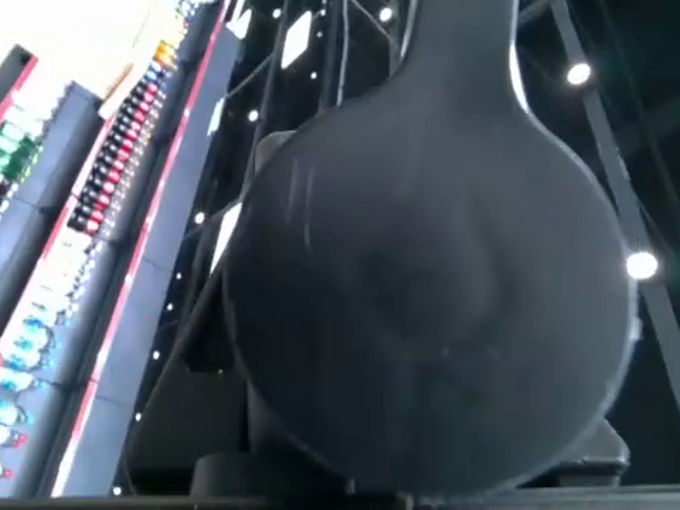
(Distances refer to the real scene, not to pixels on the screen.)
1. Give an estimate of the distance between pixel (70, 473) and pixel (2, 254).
I get 4.0 ft.
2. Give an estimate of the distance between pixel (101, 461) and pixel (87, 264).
I get 3.6 ft.
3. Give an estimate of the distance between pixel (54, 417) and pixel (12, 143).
I get 4.9 ft.
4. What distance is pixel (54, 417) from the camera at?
Estimated at 7.6 ft.
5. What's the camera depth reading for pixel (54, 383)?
That's 7.7 ft.
